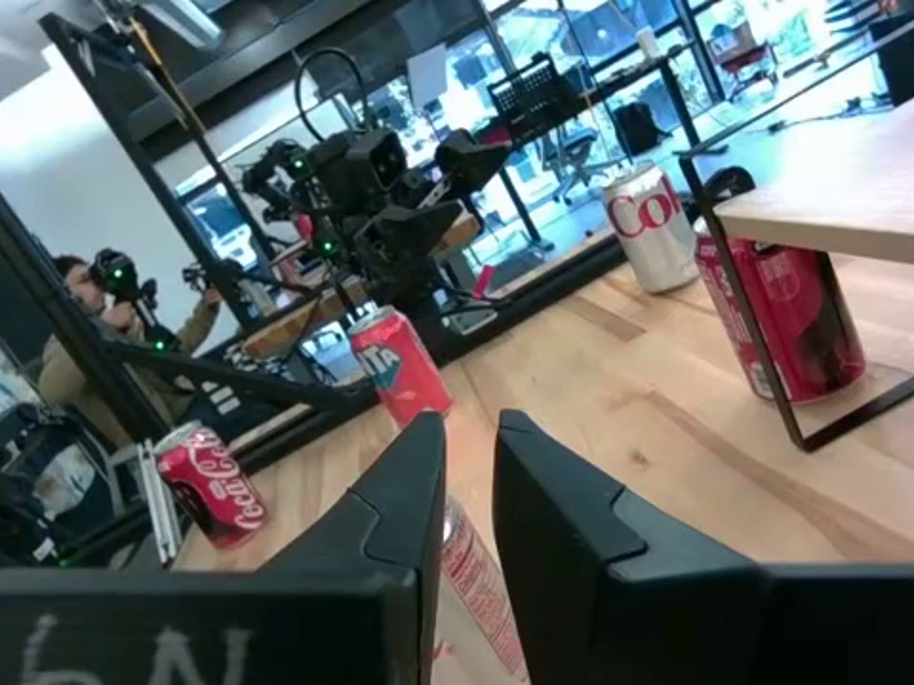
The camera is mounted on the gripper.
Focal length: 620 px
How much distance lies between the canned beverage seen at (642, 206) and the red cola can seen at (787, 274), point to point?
0.241 m

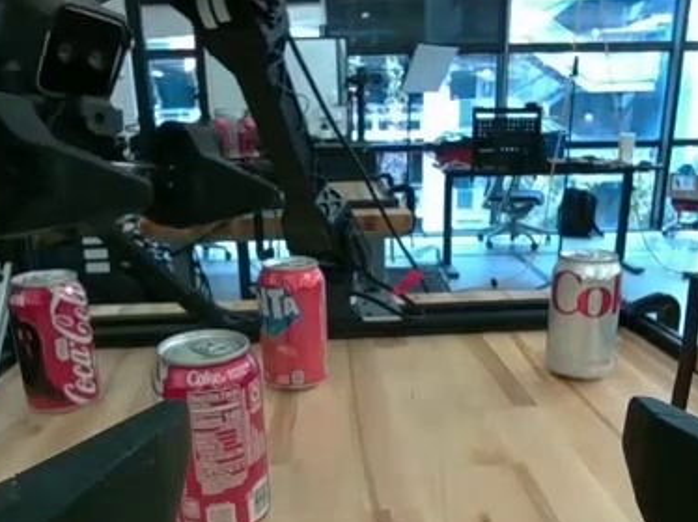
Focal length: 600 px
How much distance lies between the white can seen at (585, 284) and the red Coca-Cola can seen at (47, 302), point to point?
0.522 m

